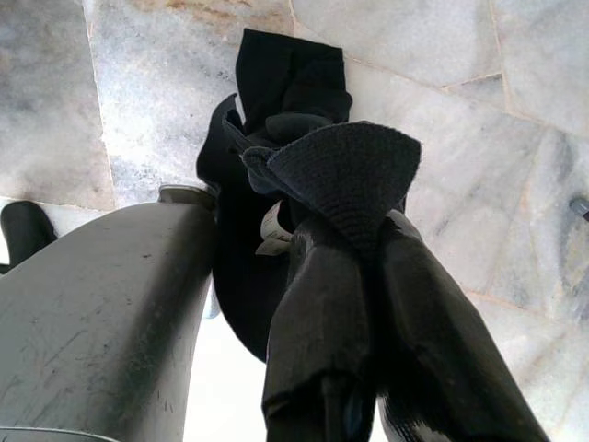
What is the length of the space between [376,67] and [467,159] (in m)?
0.227

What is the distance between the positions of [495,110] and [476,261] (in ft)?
0.885

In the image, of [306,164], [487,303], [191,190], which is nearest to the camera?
[306,164]

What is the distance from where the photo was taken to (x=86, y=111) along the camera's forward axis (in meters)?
0.571

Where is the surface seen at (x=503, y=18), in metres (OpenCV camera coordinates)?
(0.347, -0.335, 0.610)

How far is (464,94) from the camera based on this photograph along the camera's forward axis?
2.047ft

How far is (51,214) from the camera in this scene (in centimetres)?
58.9

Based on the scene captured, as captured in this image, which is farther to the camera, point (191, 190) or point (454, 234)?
point (454, 234)

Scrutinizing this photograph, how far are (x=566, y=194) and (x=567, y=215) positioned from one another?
4.0 cm

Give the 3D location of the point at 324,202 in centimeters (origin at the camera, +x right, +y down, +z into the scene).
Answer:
(0.6, -0.3, 7.5)

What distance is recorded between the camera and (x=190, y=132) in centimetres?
58.8

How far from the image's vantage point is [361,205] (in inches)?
2.90

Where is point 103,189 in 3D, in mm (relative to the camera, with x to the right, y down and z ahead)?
(-309, -49, 592)

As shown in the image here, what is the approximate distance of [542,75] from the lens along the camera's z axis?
63.3 centimetres

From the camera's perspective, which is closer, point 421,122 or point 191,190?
point 191,190

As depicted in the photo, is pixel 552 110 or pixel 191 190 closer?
pixel 191 190

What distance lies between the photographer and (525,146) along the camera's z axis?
2.138 feet

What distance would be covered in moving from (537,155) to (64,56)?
801 millimetres

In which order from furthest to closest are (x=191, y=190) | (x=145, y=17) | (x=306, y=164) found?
(x=145, y=17) → (x=191, y=190) → (x=306, y=164)

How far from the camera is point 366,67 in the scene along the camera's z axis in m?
0.597

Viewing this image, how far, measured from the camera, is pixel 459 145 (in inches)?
25.18

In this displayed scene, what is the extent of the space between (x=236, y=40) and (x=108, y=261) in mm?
523

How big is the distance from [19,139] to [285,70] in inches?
16.83
